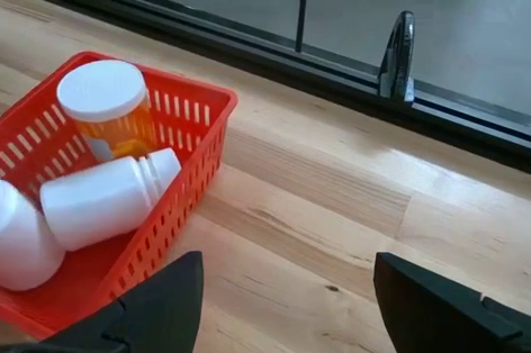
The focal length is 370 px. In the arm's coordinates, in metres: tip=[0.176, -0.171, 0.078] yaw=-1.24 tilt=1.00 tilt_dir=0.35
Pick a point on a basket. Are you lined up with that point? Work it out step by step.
Basket: pixel (154, 225)
Going straight down, the gripper lands at: (288, 347)
Error right in the picture ~ -0.061 m
Error up in the picture ~ 0.041 m
Picture right, in the arm's axes = (cos(yaw), sin(yaw)) = (cos(-1.24), sin(-1.24)) = (0.325, -0.946)
Picture up, in the arm's axes = (-sin(yaw), cos(yaw)) = (0.946, 0.325)
Move = error right * picture right + error up * picture up = -0.061 * (0.325, -0.946) + 0.041 * (0.946, 0.325) = (0.019, 0.071) m
Target = tip + move = (0.176, -0.171) + (0.019, 0.071) = (0.195, -0.100) m
Distance to move = sqrt(0.019**2 + 0.071**2) = 0.073 m
Lined up (within 0.02 m)? 0.073 >= 0.02, so no
